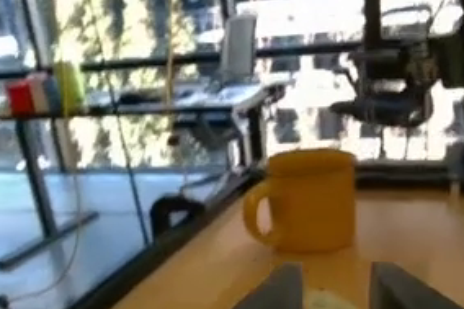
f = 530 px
Operator: Quick check: width of the mug? I need it in inches.
Robot: 4.8 inches
